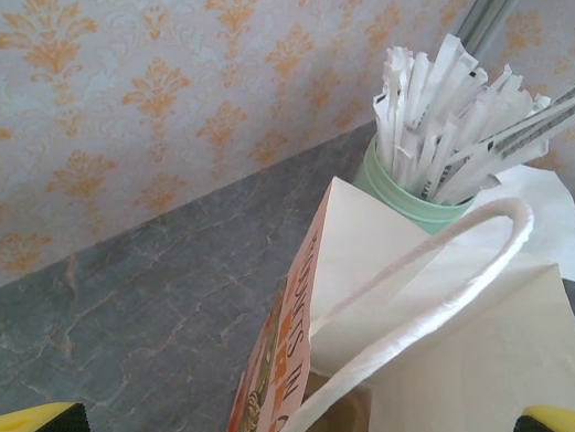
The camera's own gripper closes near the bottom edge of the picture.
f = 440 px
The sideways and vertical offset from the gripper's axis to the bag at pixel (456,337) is 82 mm right and 63 mm down.
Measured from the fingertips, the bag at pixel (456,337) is 159 mm away.
